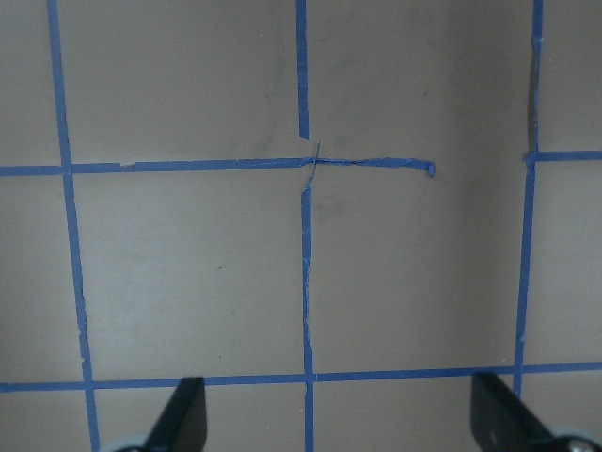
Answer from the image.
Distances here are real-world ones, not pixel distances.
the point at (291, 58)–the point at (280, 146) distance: 87 mm
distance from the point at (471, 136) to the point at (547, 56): 109 mm
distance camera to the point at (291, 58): 438 mm
